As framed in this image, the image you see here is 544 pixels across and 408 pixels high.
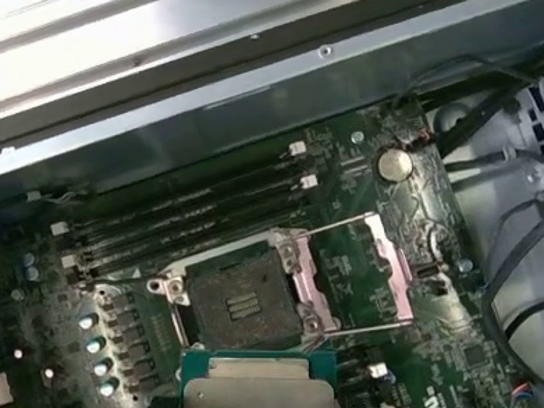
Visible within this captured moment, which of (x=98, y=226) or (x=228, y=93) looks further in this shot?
(x=98, y=226)

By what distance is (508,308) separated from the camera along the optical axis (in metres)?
0.356

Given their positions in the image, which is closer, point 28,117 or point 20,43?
point 28,117

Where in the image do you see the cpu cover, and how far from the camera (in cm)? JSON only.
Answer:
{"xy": [354, 272], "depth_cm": 33.8}

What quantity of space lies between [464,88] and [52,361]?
0.309m

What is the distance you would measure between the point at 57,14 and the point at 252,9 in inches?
5.20

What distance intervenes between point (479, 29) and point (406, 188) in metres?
0.107

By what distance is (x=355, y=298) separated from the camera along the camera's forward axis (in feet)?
1.104

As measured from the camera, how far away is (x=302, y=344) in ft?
1.073

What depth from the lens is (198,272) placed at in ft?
1.082

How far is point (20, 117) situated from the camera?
7.24 inches

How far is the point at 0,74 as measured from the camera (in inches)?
14.05

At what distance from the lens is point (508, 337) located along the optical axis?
342 mm

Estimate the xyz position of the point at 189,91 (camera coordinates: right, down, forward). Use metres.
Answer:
(-0.029, -0.039, 0.190)

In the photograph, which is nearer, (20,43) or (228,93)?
(228,93)

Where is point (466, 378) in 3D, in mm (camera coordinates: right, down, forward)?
(115, 104, 337)

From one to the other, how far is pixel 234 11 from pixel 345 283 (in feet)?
0.628

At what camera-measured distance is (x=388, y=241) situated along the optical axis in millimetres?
335
